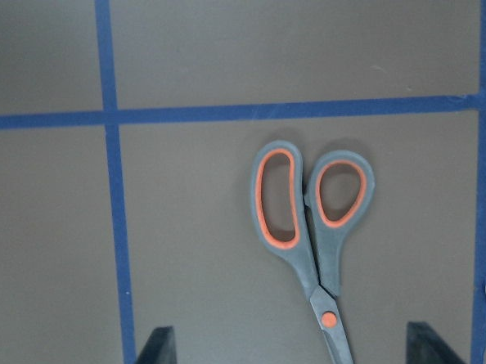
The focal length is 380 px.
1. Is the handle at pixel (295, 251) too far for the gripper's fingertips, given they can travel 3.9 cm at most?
yes
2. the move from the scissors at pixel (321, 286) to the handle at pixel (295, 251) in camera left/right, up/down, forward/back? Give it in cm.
1.7 cm to the left / 2.4 cm up / 0.5 cm back
